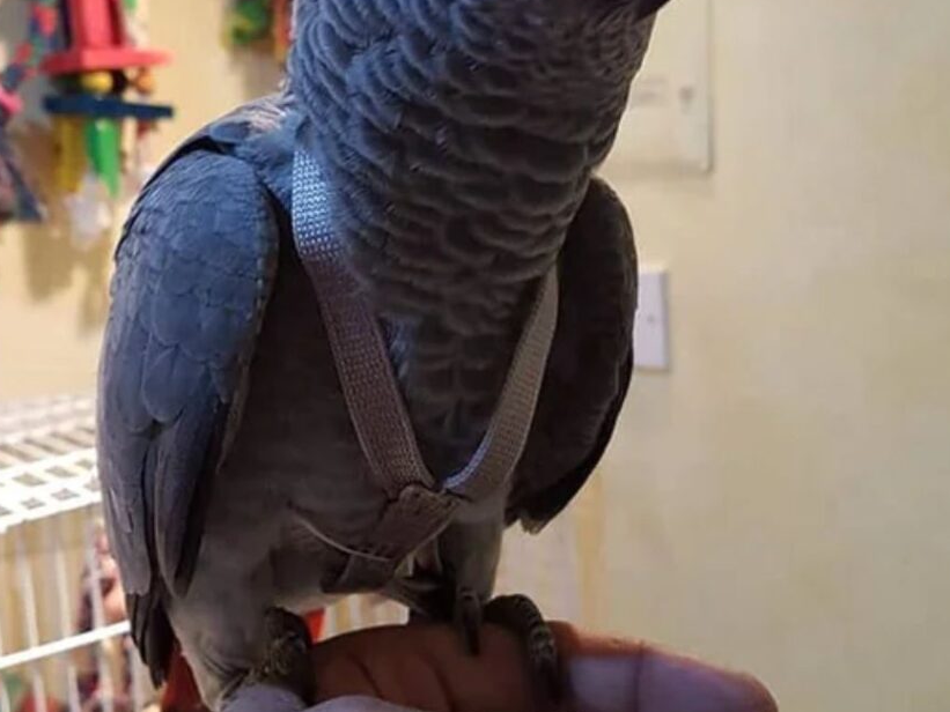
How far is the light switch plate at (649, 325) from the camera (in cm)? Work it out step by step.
Opposite edges: (652, 266), (651, 372)
Physical span ≈ 12.1 cm
Span in the image = √((652 - 651)² + (372 - 266)²) = 106 px
Focal length ≈ 1290 px
Distance from the camera = focal length × physical span / span in the image = 1290 × 12.1 / 106 = 147.3 cm
